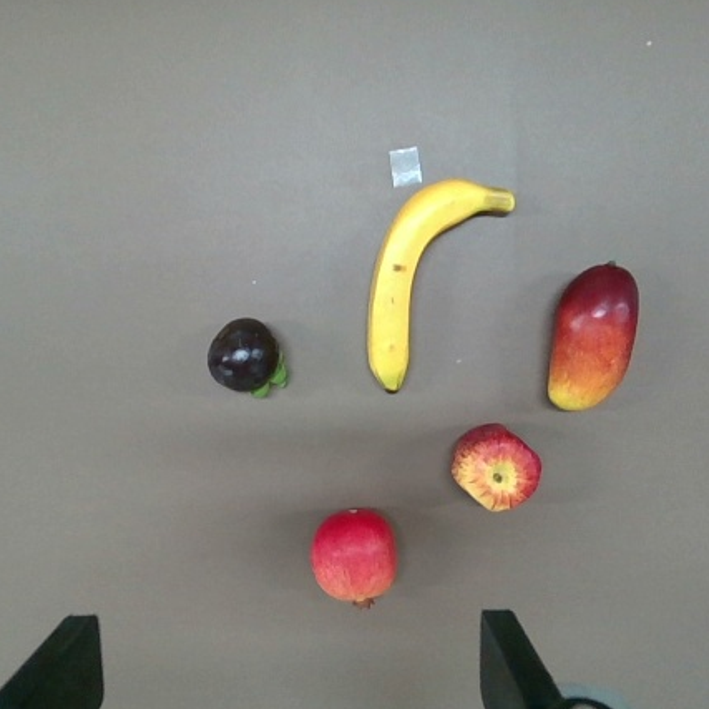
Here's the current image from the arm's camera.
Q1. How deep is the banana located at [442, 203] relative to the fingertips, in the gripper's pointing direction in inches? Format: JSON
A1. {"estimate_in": 14.4}

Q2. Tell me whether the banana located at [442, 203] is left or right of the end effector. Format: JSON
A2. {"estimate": "right"}

